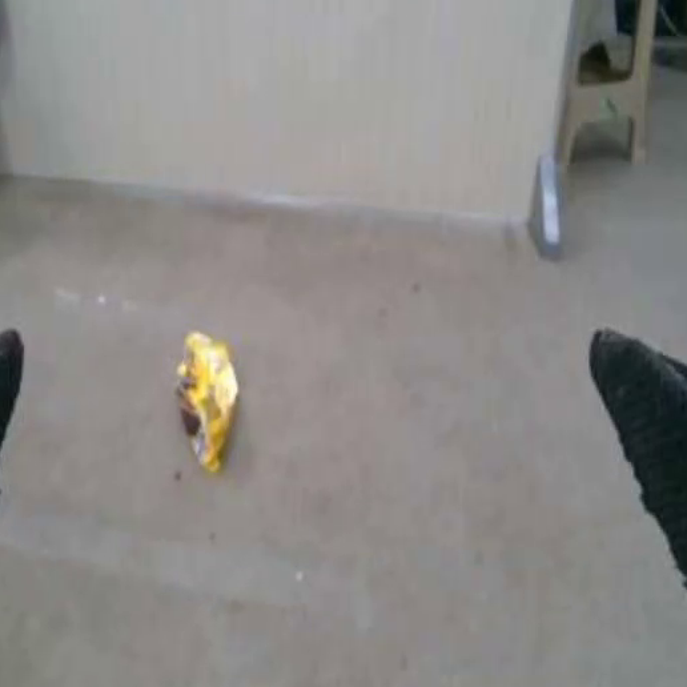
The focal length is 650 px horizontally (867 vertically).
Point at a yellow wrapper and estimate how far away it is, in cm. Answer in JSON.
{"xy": [205, 376], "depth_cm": 84.6}
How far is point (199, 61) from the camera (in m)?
1.365
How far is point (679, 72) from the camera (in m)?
2.605
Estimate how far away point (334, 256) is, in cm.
120.4
